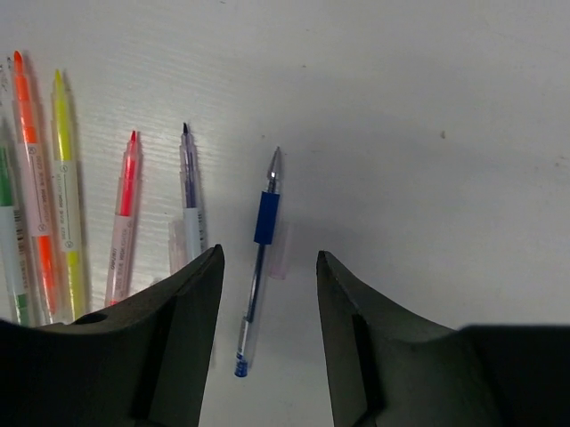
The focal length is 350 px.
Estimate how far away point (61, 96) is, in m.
0.178
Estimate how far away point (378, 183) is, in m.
0.208
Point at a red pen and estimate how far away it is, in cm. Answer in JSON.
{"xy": [127, 193], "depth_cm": 18.7}
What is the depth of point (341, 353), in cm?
8.7
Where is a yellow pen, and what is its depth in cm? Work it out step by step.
Pixel: (66, 189)
Opposite edges: (54, 196), (78, 194)
Apparent span = √((78 - 54)² + (196 - 194)²) = 24 px
Physical span ≈ 1.3 cm
Depth = focal length × physical span / apparent span = 350 × 1.3 / 24 = 19.0 cm
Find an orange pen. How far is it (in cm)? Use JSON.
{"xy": [34, 171], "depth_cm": 18.0}
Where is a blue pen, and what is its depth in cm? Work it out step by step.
Pixel: (270, 196)
Opposite edges: (240, 377), (278, 148)
Apparent span = √((278 - 240)² + (377 - 148)²) = 232 px
Physical span ≈ 14.1 cm
Depth = focal length × physical span / apparent span = 350 × 14.1 / 232 = 21.3 cm
